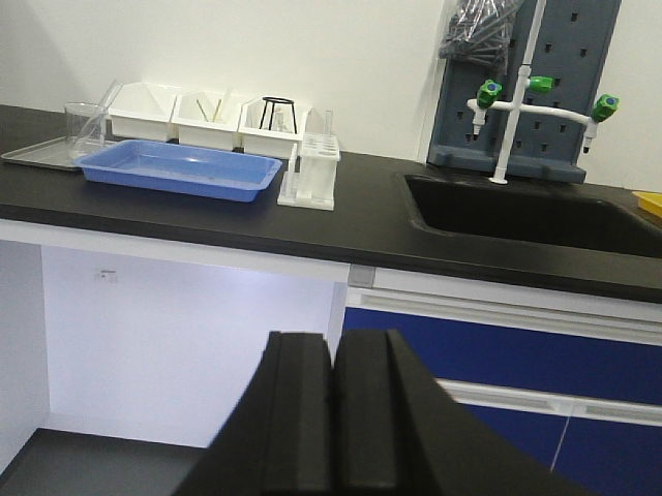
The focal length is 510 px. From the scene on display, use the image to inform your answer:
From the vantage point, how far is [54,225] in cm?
73.8

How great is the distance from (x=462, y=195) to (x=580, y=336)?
1.719 ft

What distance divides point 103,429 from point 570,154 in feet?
4.644

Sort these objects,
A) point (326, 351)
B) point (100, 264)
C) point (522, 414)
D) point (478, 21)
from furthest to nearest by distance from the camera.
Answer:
point (478, 21) > point (100, 264) > point (522, 414) > point (326, 351)

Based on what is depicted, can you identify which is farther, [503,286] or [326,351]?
[503,286]

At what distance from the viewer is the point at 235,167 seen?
1.071m

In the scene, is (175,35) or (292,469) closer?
(292,469)

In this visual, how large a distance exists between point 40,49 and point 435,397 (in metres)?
1.597

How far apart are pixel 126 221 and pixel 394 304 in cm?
41.1

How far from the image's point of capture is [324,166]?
88.2cm

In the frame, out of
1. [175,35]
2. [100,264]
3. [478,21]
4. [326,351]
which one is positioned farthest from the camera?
[175,35]

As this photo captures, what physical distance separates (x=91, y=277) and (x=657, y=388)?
1132mm

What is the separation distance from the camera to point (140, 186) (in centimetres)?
86.6

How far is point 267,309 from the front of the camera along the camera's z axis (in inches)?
47.09

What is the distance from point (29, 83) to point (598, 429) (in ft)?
5.126

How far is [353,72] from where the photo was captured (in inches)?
54.04

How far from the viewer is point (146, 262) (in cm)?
117.0

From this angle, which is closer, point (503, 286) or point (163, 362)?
point (503, 286)

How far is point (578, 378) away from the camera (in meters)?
0.814

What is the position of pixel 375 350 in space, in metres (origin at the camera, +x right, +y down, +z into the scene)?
(0.010, 0.025, 0.106)

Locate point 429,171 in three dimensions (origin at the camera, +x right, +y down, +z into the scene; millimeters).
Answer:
(262, -158, 1317)

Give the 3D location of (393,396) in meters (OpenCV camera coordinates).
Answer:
(0.012, 0.030, 0.094)

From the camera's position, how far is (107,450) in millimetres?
1271
